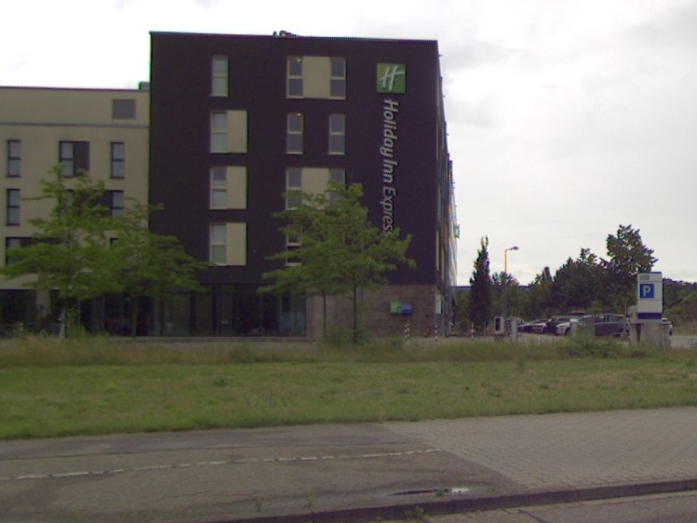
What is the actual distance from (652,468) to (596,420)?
2676 millimetres

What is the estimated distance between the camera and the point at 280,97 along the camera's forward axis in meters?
53.3

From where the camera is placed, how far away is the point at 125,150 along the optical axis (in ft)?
211

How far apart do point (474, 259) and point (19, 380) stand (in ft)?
154

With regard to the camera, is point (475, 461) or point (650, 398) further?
point (650, 398)

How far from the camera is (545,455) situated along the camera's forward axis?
24.9ft

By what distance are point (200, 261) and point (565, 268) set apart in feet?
112

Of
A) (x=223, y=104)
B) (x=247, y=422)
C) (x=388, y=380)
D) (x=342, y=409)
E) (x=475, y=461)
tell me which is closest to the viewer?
(x=475, y=461)

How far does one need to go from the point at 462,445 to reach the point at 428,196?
44.2m

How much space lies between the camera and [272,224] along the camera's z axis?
5287cm

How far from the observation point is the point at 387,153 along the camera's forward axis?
171 feet

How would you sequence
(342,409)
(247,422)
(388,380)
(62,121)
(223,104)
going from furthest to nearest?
(62,121)
(223,104)
(388,380)
(342,409)
(247,422)

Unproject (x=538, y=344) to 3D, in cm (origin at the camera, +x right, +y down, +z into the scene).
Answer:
(592, 250, 2822)

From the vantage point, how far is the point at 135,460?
7.91 m

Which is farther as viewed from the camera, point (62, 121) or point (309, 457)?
point (62, 121)

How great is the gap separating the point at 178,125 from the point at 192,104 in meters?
1.35

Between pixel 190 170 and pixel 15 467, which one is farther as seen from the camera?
pixel 190 170

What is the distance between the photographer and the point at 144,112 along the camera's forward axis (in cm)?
5405

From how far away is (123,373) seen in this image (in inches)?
770

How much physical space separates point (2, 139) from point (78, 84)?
20.0ft

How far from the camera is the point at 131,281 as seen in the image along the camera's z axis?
150ft

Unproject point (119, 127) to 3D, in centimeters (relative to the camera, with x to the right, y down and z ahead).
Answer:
(-1424, -826, 6443)

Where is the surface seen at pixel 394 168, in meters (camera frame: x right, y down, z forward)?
(2.66, -4.99, 52.37)
